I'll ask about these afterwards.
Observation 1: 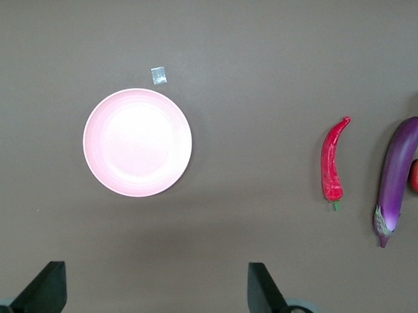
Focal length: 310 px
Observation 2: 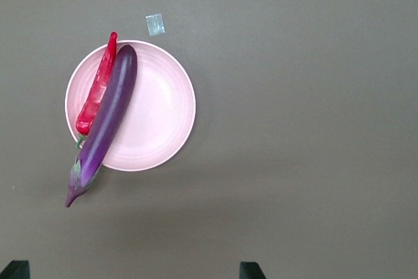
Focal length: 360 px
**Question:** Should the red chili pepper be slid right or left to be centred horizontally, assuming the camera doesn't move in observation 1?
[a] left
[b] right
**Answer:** a

